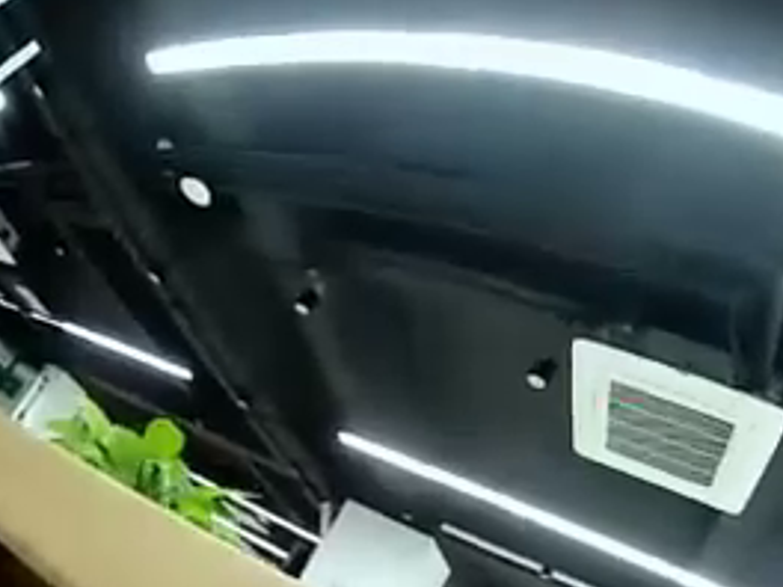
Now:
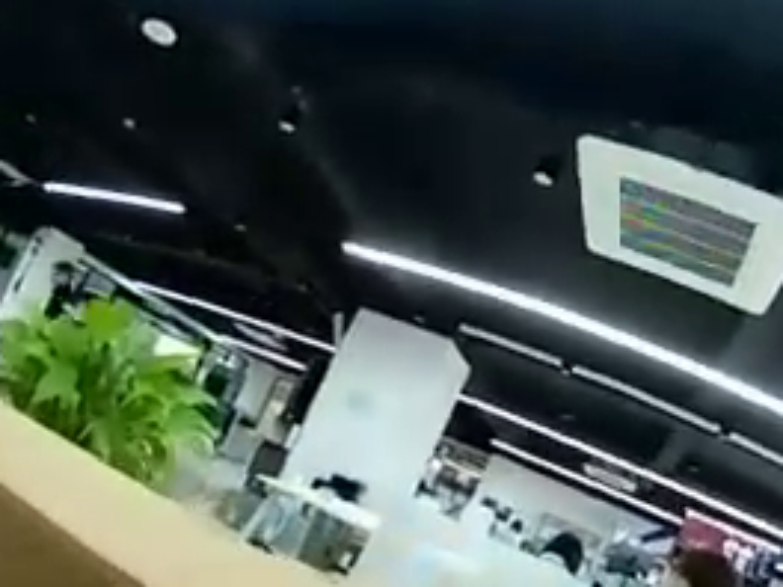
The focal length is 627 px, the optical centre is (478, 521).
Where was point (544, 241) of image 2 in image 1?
[531, 444]
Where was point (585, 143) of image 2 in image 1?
[579, 346]
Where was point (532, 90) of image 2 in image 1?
[532, 292]
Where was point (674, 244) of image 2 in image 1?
[656, 447]
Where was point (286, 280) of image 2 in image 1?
[279, 463]
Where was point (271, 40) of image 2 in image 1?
[297, 219]
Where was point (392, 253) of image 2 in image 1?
[385, 447]
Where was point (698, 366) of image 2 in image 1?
[674, 568]
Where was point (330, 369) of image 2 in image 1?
[313, 558]
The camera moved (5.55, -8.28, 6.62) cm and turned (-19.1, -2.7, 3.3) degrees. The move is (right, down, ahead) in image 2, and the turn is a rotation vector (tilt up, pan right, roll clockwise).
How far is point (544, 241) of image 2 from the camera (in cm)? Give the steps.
Match in image 1: (531, 444)
Lens distortion: too large to triangulate
Depth ≈ 325.0 cm
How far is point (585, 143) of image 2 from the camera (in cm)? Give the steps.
Match in image 1: (579, 346)
Lens distortion: too large to triangulate
Depth ≈ 204.7 cm
